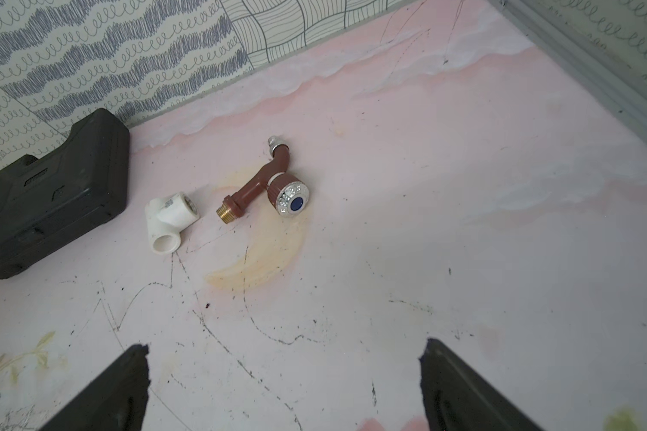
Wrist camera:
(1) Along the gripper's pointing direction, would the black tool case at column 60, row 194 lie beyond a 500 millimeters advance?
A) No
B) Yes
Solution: A
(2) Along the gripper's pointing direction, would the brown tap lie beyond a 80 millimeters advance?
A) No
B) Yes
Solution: B
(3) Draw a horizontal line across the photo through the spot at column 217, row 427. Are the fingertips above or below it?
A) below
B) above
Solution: B
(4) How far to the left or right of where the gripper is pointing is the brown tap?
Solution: 3 millimeters right
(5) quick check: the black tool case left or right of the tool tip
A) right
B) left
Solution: B
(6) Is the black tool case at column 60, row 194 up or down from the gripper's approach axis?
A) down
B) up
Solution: A
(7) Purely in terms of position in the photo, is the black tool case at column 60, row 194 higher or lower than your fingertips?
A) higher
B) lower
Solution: A
